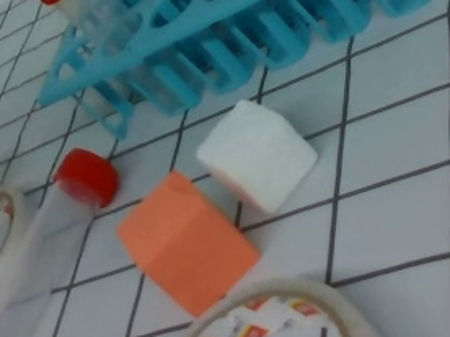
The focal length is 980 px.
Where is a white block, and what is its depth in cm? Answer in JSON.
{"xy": [255, 152], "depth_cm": 39.7}
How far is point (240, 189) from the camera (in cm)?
40.4
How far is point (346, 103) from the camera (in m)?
0.421
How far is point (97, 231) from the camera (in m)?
0.486
